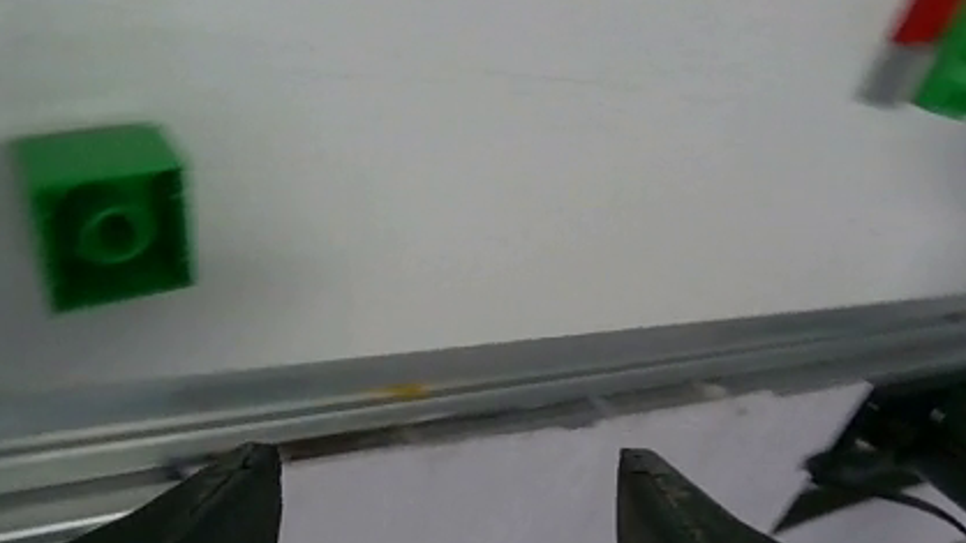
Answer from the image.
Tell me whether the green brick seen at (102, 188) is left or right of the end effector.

left

